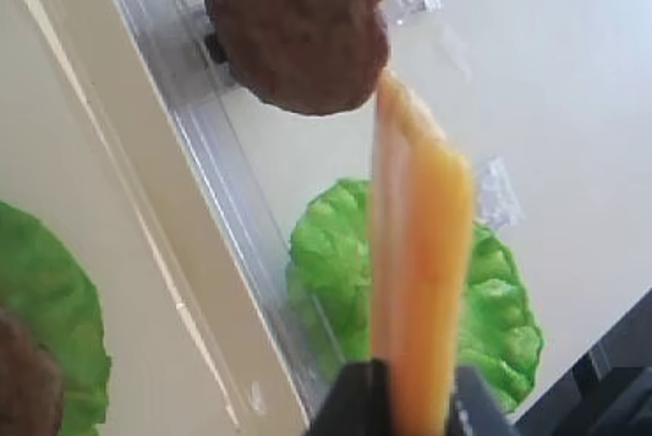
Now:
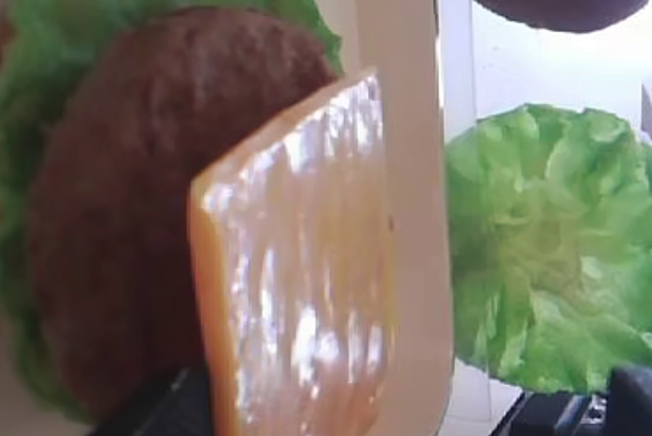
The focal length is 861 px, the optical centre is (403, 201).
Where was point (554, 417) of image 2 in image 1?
[588, 421]
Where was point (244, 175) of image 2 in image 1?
out of view
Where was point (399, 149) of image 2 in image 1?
[202, 260]
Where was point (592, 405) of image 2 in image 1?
out of view
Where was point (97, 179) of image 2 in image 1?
out of view
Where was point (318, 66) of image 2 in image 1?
out of view
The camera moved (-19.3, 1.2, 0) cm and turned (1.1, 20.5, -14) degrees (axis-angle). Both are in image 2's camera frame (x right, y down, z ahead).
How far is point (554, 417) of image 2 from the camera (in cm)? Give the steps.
Same point in image 1: (588, 421)
Lens distortion: small
Without the rotation = (588, 421) rotated by (-1.1, -20.5, 14) degrees = (218, 439)
Shift in x = 218 - 554 = -336 px
Pixels from centre = 218 - 403 = -185 px
Depth = (focal length · move right - pixels from centre · move ahead) / shift = (861 · (-19.3) - (-185) · 0) / (-336) = (-16617.3 - 0) / (-336) = -16617.3 / (-336) = 49.5 cm
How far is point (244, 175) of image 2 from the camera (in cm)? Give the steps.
Same point in image 1: out of view, so can't triangulate
Estimated depth ≈ 11.4 cm
